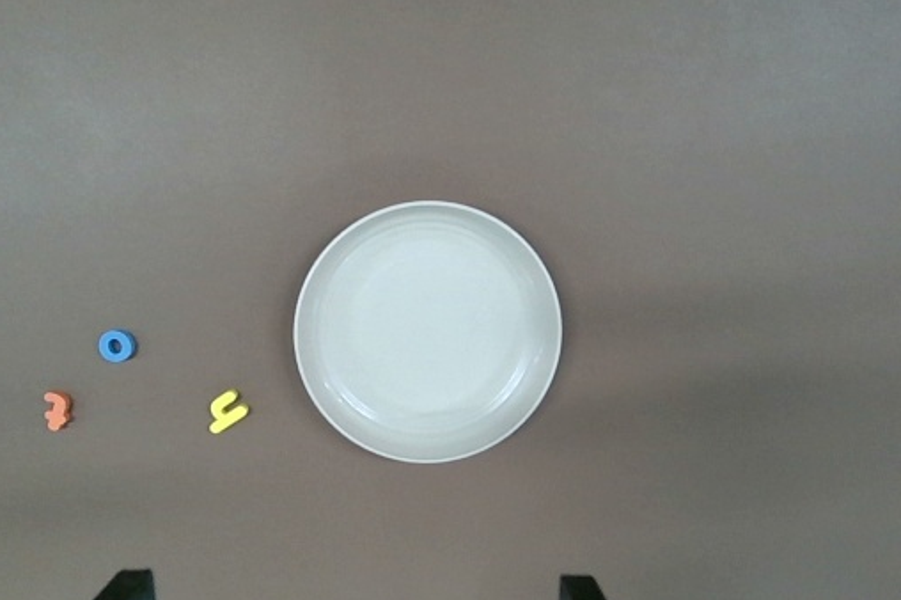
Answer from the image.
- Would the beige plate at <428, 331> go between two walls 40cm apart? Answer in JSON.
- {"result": true}
